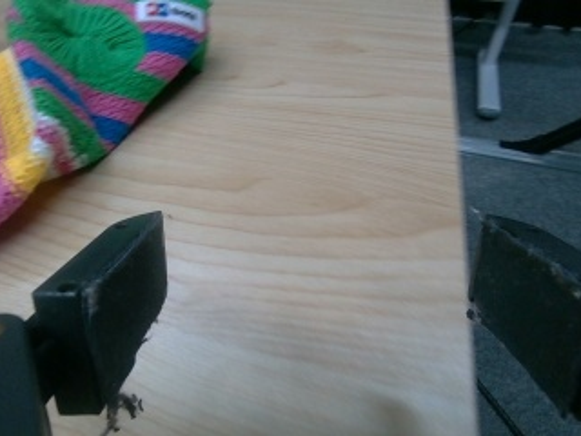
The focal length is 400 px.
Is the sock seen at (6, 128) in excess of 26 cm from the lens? Nope.
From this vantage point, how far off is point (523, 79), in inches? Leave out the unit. 62
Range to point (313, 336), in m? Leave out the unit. 0.14
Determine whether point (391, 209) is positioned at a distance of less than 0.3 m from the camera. Yep.
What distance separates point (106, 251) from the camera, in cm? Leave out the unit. 8
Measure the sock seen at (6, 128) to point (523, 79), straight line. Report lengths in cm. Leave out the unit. 182
